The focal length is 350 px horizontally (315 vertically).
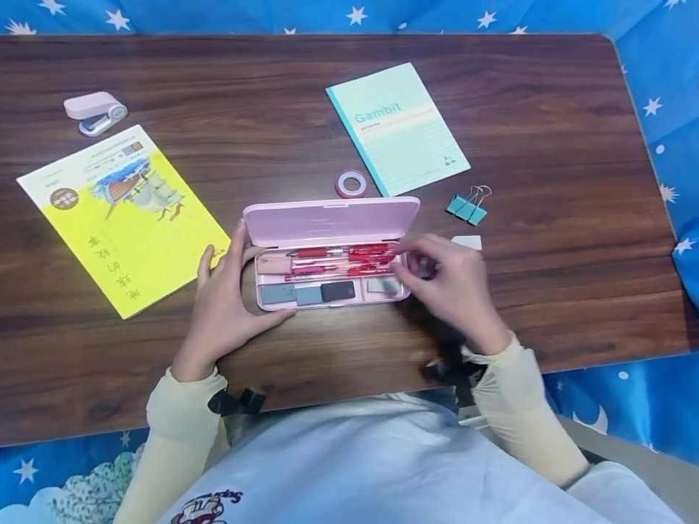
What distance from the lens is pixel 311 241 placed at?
46.4 cm

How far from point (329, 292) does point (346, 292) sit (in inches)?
0.88

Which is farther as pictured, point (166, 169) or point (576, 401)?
point (576, 401)

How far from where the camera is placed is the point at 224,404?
0.387 meters

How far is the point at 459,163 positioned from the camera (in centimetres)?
52.4

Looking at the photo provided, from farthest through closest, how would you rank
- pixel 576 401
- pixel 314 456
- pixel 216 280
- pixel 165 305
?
1. pixel 576 401
2. pixel 165 305
3. pixel 216 280
4. pixel 314 456

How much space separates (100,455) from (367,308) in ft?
1.494

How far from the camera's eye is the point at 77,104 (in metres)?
0.420

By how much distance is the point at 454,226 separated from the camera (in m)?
0.513

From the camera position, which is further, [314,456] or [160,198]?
[160,198]

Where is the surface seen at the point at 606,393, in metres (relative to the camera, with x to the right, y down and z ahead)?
(0.472, 0.270, 0.661)

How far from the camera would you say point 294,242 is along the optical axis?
460 millimetres

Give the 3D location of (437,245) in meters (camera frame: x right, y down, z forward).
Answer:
(0.095, -0.019, 0.380)

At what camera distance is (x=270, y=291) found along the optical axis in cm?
44.8

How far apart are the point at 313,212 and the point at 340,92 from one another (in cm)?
22.9

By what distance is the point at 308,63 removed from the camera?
0.529 m

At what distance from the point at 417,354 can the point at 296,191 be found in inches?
11.73

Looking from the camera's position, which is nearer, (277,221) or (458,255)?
(458,255)

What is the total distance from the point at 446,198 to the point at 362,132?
0.535 feet

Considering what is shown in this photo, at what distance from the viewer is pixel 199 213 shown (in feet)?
1.503

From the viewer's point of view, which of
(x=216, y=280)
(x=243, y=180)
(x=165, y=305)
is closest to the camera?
(x=216, y=280)

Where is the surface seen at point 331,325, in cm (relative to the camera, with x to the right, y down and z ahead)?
(-2.4, 9.3, 45.8)

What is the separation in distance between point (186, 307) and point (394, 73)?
0.487m
